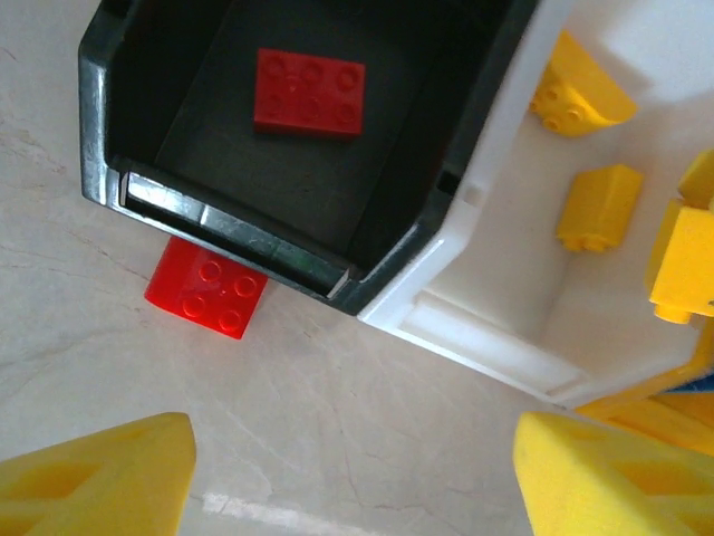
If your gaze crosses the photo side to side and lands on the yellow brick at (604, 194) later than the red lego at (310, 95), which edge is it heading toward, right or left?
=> Right
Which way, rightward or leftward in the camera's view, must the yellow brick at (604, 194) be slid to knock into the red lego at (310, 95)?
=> Leftward
